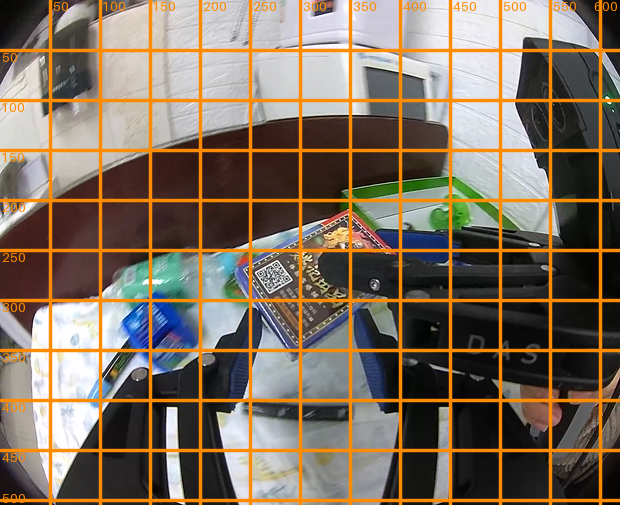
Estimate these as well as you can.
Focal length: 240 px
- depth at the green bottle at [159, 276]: 204 mm
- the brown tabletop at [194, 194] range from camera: 222 mm
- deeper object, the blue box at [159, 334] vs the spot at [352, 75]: the spot at [352, 75]
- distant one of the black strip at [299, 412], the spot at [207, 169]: the spot at [207, 169]
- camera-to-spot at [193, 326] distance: 225 mm
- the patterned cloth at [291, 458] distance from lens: 141 mm
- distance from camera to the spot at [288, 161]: 253 mm
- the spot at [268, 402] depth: 179 mm
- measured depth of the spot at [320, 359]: 213 mm
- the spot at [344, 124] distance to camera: 254 mm
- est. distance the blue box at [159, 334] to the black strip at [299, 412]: 133 mm
